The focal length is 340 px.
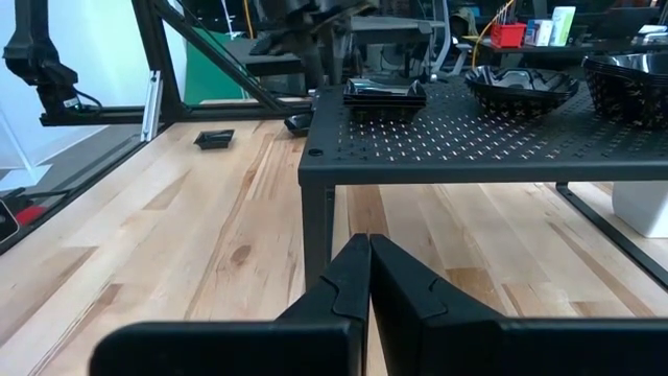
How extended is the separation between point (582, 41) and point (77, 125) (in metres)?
3.056

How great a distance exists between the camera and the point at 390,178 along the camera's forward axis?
19.5 cm

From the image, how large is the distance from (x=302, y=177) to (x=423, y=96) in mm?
122

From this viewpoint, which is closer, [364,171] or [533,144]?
[364,171]

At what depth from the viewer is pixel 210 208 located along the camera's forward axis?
1.352 ft

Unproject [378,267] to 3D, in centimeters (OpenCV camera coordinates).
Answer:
(1.0, 1.9, 8.4)

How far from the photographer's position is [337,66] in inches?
18.63

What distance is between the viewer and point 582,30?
246.1cm

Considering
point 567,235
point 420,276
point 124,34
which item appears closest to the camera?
point 420,276

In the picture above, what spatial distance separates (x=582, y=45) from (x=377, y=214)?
283.1 centimetres

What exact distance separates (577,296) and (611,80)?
174 millimetres

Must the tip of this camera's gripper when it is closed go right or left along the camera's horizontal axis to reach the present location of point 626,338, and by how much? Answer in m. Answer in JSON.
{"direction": "right", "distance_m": 0.019}

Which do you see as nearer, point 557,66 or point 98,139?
point 98,139

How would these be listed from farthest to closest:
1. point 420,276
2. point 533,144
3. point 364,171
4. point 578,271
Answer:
1. point 578,271
2. point 533,144
3. point 364,171
4. point 420,276

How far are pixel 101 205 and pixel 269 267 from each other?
0.847 ft

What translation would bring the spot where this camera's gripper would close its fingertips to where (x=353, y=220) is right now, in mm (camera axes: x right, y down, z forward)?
(6, 17, 274)

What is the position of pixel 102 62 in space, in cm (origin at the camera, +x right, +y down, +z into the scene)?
(-152.3, -82.1, 216.6)

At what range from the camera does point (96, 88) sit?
2155 millimetres

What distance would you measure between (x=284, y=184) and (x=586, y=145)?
1.118 ft

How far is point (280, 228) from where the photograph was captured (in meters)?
0.373

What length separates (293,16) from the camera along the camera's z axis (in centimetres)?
43.5

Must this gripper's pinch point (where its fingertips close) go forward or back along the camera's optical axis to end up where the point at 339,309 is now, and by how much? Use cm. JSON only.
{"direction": "back", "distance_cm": 4.9}

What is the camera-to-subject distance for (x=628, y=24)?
231.5 cm

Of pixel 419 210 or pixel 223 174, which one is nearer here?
pixel 419 210

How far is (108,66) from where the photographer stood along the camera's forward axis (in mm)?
2202

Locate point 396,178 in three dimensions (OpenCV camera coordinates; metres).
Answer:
(0.033, -0.006, 0.195)

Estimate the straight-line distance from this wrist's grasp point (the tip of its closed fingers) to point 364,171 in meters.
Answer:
0.090
